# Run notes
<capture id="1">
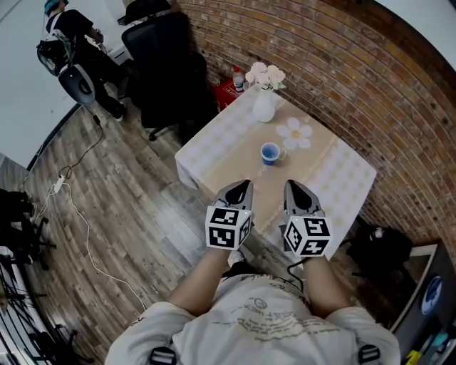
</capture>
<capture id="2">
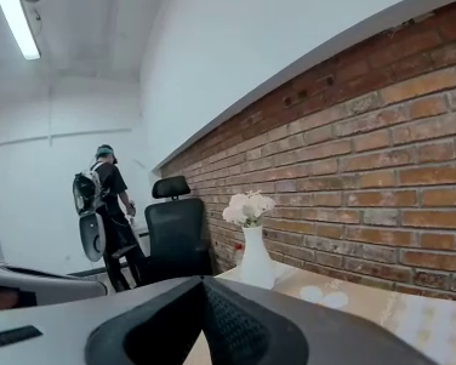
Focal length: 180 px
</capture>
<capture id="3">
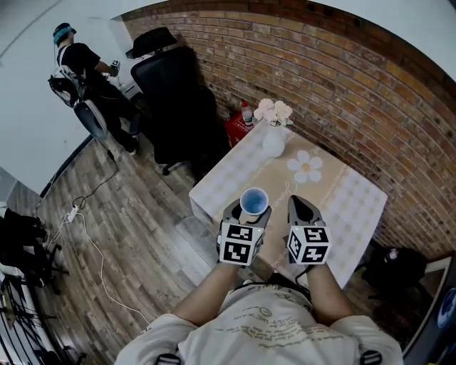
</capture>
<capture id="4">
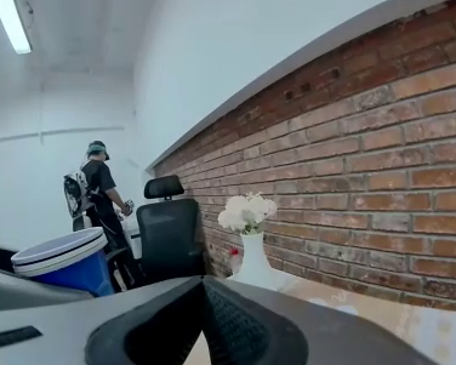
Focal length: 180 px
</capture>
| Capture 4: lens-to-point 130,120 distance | 8.4 ft. |
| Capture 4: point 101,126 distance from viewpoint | 7.6 ft. |
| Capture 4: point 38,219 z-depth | 5.7 ft. |
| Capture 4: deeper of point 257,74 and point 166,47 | Point 166,47. |
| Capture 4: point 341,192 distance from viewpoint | 1.9 ft. |
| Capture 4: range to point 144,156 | 7.5 ft. |
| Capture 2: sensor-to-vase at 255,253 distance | 1.6 ft. |
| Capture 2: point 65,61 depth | 6.1 ft. |
